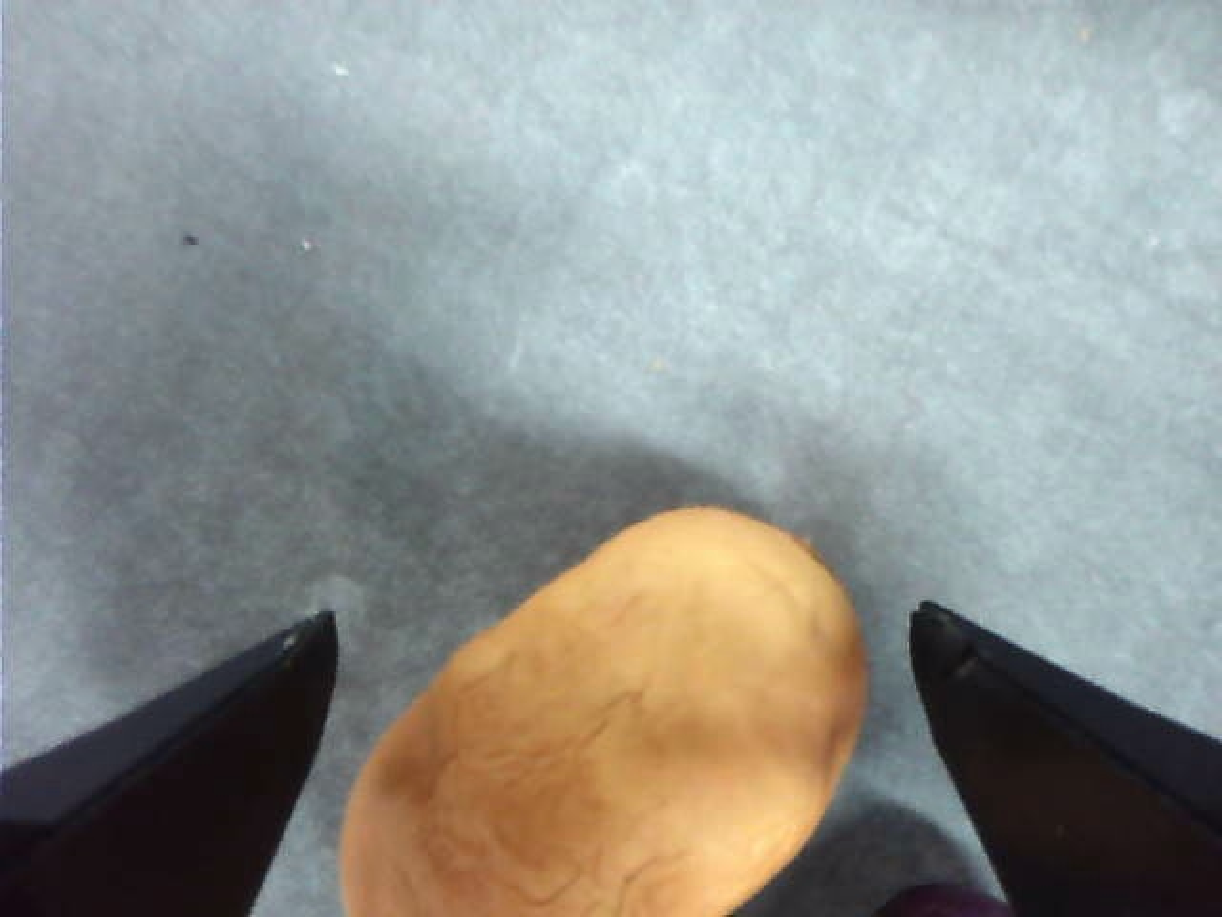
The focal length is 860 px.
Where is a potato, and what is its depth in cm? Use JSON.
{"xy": [621, 736], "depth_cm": 11.5}
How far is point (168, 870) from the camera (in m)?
0.091
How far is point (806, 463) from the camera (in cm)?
18.2
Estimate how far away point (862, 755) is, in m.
0.174
